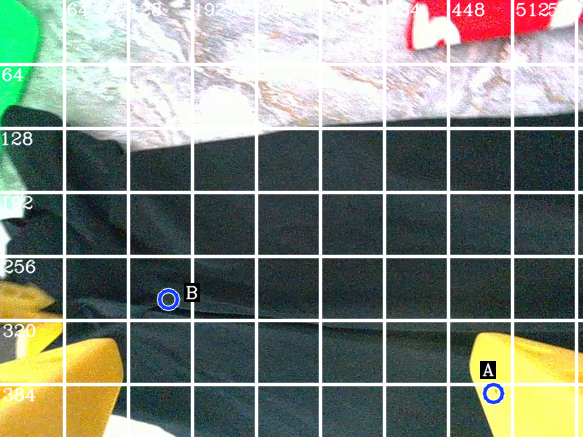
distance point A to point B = 26.2 cm
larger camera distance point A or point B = point B
